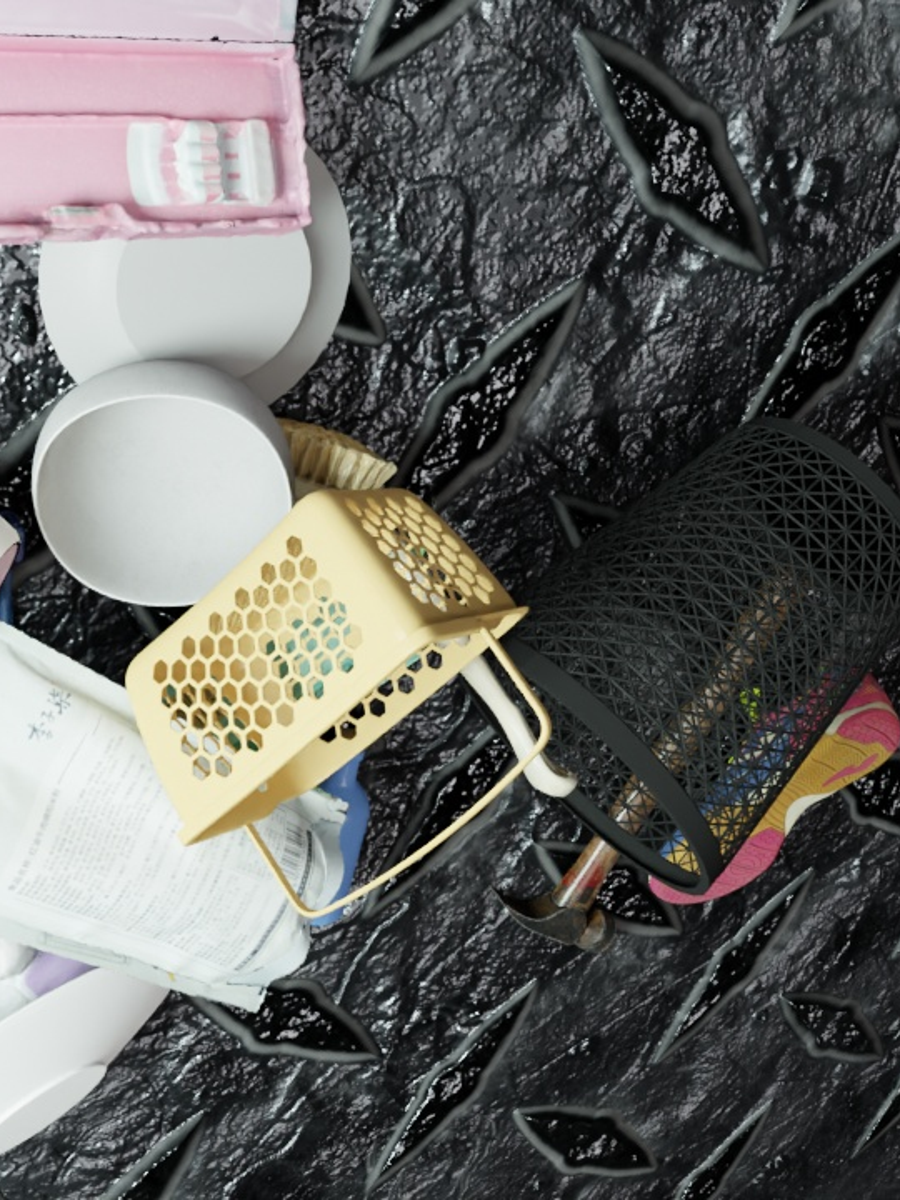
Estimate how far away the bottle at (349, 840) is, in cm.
98.2
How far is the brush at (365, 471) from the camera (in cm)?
86.4
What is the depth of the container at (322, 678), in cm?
77.7
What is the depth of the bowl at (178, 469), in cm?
79.2
